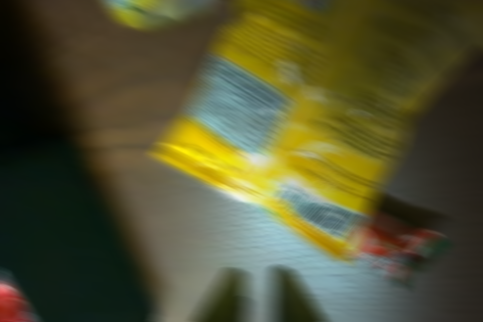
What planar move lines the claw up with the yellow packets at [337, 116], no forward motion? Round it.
Right by 3 centimetres / up by 4 centimetres
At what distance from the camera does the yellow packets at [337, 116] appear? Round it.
13 centimetres
